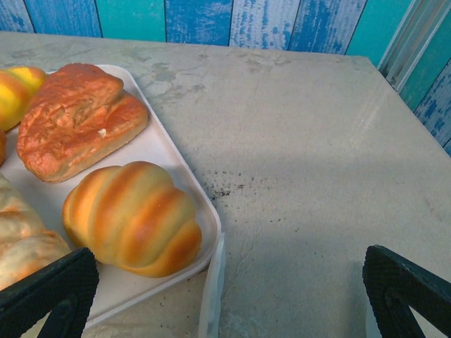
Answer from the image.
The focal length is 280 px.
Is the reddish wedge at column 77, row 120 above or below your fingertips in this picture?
The reddish wedge at column 77, row 120 appears above the fingertips in the picture.
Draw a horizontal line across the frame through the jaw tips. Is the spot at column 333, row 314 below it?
Yes.
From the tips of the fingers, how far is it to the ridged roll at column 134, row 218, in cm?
7.6 cm, roughly.
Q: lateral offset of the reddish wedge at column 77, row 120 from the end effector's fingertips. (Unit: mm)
It comes to 123 mm to the left.
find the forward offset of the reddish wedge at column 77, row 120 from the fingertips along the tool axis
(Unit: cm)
The reddish wedge at column 77, row 120 is 14.3 cm ahead.
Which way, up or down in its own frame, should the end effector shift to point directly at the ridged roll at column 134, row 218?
Move down.
